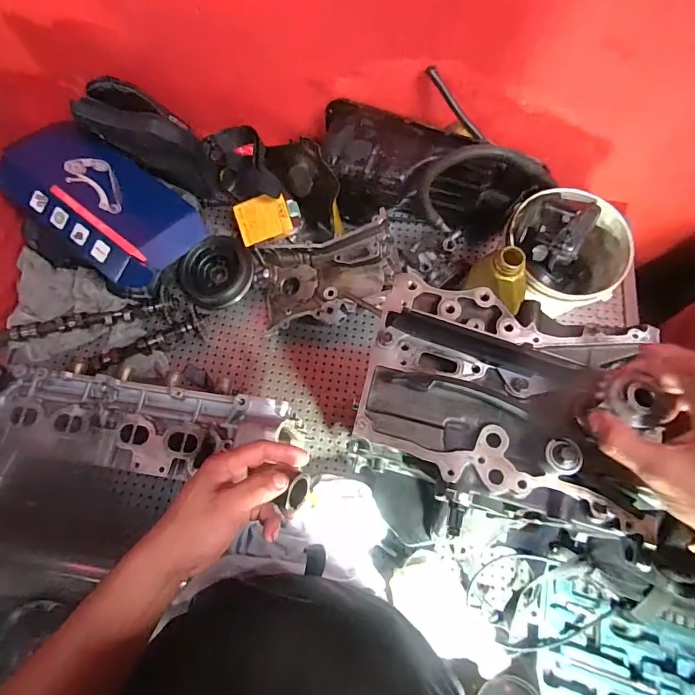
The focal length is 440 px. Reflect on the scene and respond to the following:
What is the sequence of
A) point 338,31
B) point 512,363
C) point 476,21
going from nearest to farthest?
point 512,363, point 476,21, point 338,31

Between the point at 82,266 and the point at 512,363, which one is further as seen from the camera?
the point at 82,266

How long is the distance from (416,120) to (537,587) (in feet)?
2.64

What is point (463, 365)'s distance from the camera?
1.438 ft

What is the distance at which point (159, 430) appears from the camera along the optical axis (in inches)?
23.40

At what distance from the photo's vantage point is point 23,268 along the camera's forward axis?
0.81 m

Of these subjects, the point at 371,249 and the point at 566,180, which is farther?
the point at 566,180

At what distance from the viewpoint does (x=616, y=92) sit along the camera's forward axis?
2.517 feet

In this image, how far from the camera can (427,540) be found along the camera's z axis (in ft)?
2.39

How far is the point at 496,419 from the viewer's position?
42.6 cm

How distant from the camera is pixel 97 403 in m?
0.60

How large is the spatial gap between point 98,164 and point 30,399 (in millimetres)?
423

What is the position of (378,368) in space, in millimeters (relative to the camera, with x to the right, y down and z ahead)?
(29, 20, 433)

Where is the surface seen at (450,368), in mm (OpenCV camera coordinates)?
(101, 20, 443)

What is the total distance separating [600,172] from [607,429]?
2.480ft

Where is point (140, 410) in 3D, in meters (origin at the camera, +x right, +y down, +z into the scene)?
(-0.291, 0.087, 0.601)

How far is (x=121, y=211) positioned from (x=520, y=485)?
0.73 metres

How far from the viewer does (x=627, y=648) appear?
2.246ft

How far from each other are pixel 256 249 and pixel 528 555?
726 mm

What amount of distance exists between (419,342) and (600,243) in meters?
0.56

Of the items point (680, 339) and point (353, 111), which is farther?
point (680, 339)

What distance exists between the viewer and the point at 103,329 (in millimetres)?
830

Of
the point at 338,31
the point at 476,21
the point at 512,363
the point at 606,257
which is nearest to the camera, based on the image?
the point at 512,363
